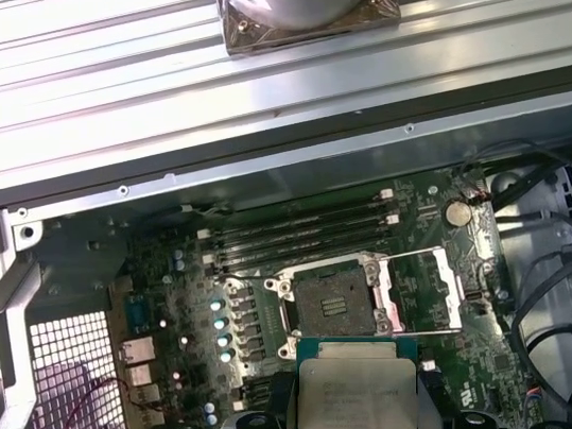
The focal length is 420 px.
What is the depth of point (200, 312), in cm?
34.0
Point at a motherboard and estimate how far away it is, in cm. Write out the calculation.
Position in the image: (395, 257)
Edge pixels: (120, 353), (512, 296)
Span in pixels = √((512 − 120)² + (353 − 296)²) = 396 px
Real span ≈ 30.4 cm
Distance from the camera = focal length × real span / span in pixels = 420 × 30.4 / 396 = 32.2 cm
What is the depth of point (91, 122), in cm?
37.7
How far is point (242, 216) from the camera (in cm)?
34.5
